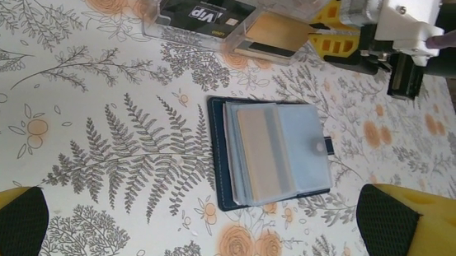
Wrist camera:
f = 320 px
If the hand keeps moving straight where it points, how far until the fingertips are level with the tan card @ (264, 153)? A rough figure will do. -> 18 cm
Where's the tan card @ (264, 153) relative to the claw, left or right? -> right
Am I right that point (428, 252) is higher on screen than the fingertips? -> no
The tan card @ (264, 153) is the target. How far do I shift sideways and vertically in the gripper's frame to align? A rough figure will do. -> right: 7 cm, then down: 13 cm
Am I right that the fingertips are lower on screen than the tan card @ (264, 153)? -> yes
